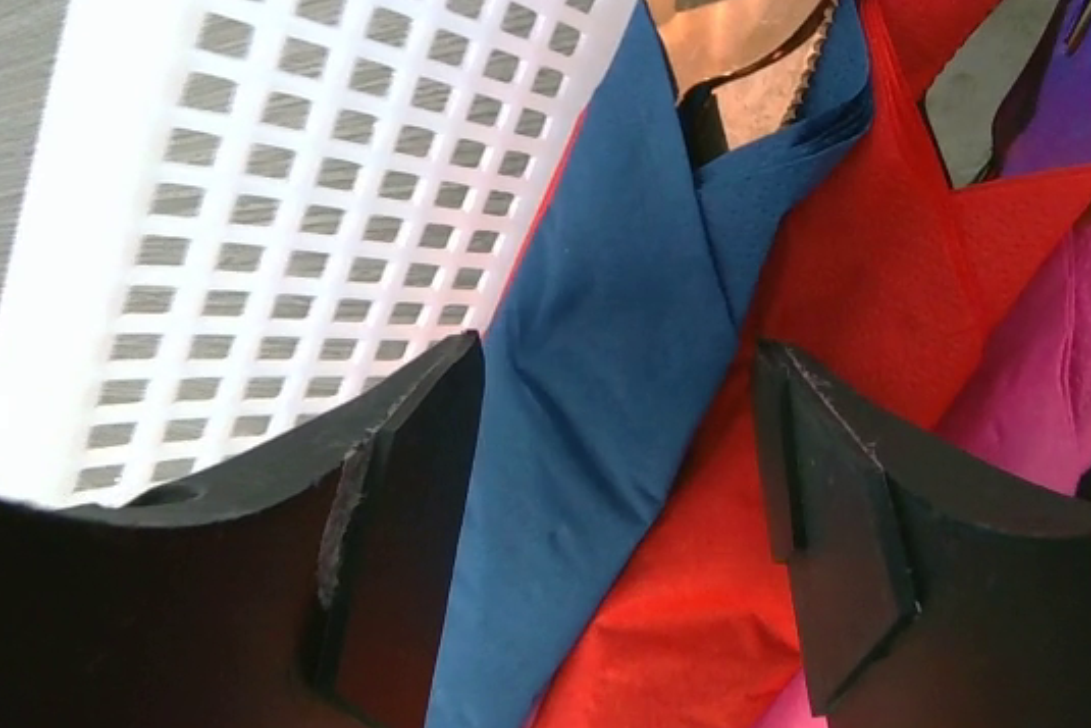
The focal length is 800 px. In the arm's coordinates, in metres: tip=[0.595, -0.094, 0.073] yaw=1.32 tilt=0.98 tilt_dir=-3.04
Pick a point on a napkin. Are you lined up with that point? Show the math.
Napkin: pixel (612, 337)
Spot straight below the gripper: (616, 360)
Gap right in the picture ≈ 0.000 m
Gap up in the picture ≈ 0.005 m
Picture right, in the arm's axes = (cos(yaw), sin(yaw)) = (cos(1.32), sin(1.32)) = (0.248, 0.969)
Picture up, in the arm's axes = (-sin(yaw), cos(yaw)) = (-0.969, 0.248)
Move = gap right × picture right + gap up × picture up = 0.000 × (0.248, 0.969) + 0.005 × (-0.969, 0.248) = (-0.005, 0.001) m
Goal = tip + move = (0.595, -0.094) + (-0.005, 0.001) = (0.590, -0.093) m
Distance to move = √((-0.005)² + 0.001²) = 0.005 m
Lined up (within 0.02 m)? 0.005 < 0.02, so yes
